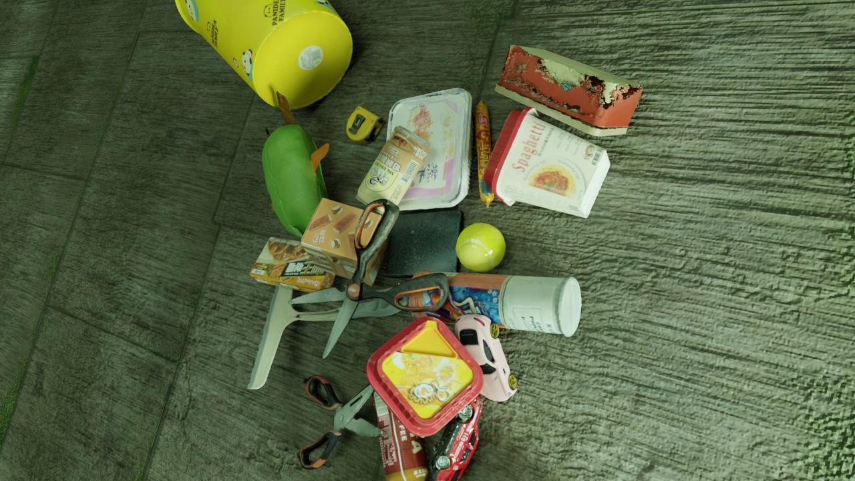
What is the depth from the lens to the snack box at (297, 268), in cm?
97.4
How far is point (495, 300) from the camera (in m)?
0.747
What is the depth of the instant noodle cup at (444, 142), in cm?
88.9
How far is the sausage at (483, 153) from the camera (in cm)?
86.6
